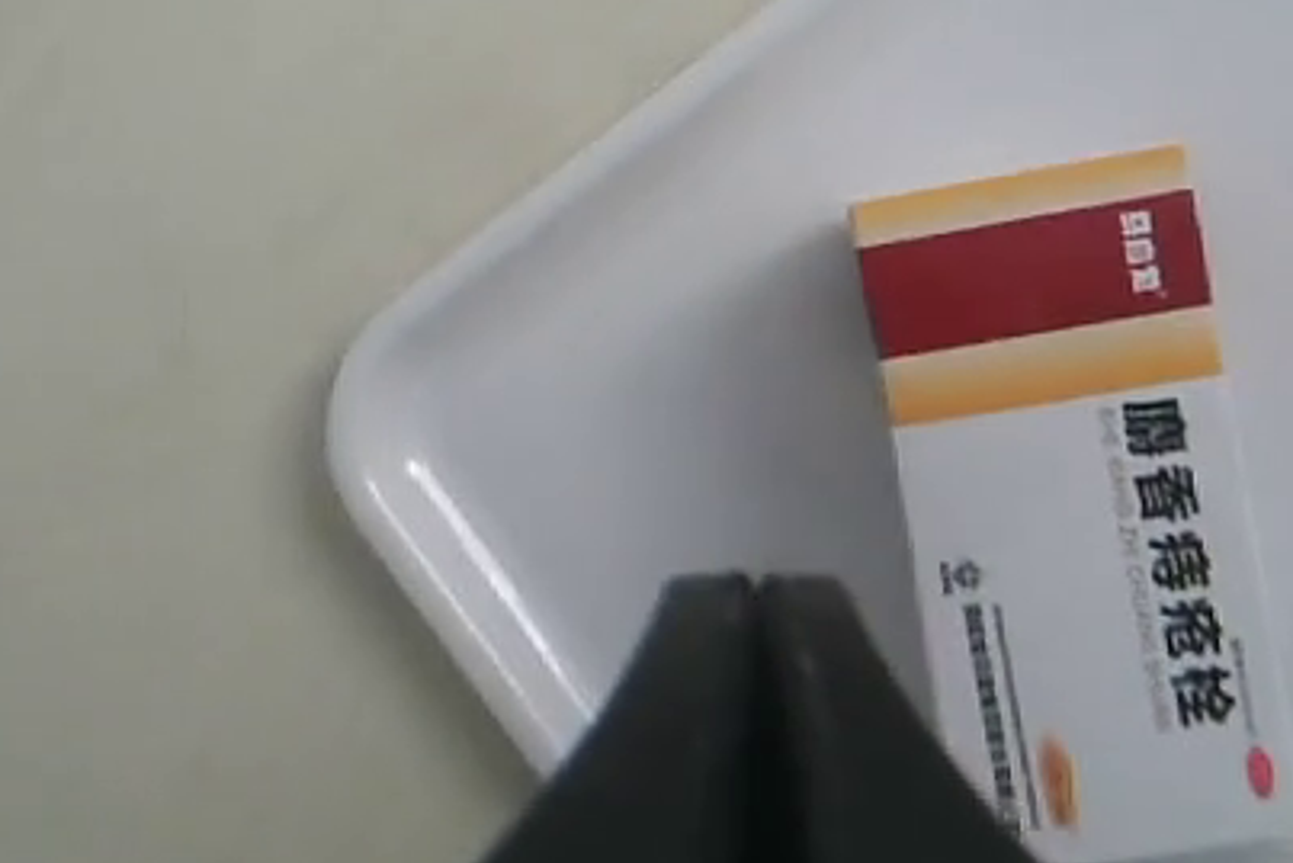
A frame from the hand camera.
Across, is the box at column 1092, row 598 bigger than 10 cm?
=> No.
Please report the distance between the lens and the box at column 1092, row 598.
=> Around 264 mm.
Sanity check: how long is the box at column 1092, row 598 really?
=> Around 117 mm.
